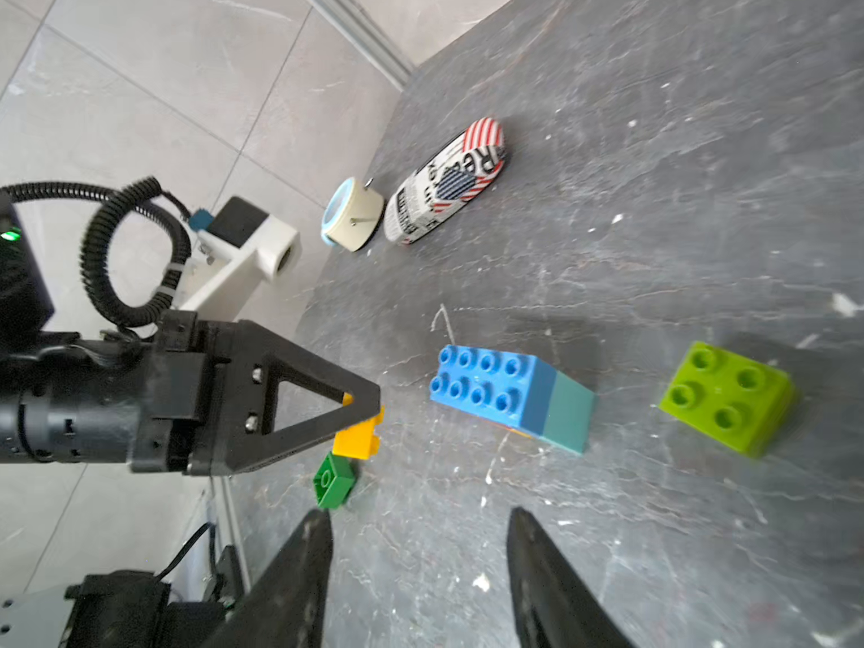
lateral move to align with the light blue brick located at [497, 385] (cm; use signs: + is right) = 3
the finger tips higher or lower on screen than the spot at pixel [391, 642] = higher
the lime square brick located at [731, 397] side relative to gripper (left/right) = right
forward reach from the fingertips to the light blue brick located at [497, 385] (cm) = 9
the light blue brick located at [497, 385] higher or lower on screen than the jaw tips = higher
